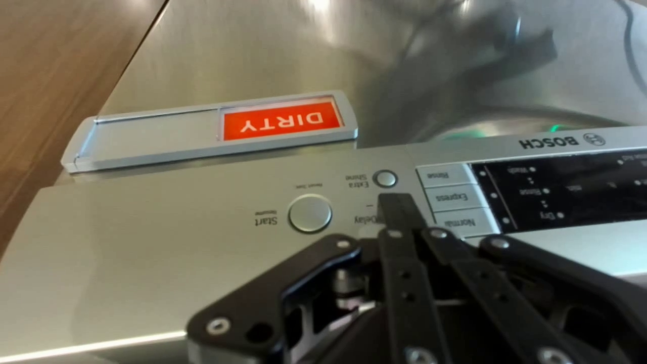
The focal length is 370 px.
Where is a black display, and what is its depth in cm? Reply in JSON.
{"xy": [566, 192], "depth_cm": 19.2}
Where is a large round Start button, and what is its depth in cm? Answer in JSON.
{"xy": [309, 213], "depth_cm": 18.3}
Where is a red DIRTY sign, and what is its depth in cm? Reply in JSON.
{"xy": [282, 120], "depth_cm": 24.7}
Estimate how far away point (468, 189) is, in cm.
19.1
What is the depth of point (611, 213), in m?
0.18
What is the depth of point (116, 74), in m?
0.34
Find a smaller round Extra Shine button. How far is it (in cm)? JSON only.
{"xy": [385, 179], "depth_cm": 19.6}
